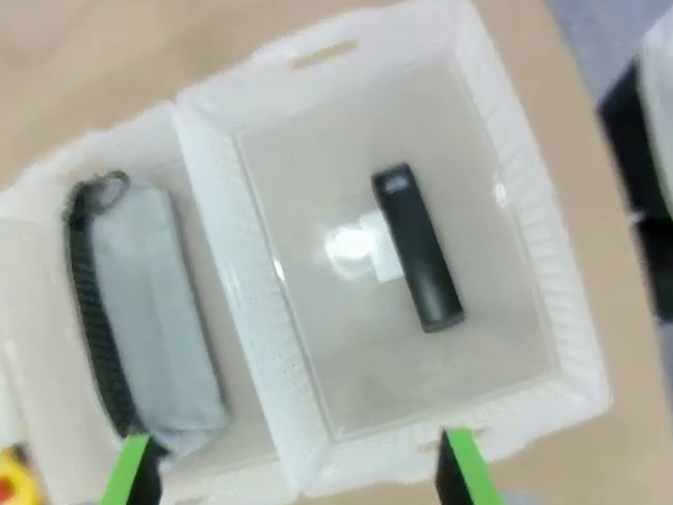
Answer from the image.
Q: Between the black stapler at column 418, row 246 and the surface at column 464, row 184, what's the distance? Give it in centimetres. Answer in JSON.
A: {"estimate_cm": 7.2}
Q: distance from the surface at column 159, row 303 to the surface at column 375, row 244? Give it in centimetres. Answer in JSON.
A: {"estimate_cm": 17.6}
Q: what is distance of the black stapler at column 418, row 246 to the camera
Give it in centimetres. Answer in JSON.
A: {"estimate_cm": 34.6}
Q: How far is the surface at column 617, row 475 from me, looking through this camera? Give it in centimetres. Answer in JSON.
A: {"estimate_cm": 35.0}
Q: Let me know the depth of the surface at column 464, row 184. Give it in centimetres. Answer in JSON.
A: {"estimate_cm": 38.2}
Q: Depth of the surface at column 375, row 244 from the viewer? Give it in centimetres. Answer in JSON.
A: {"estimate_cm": 39.1}
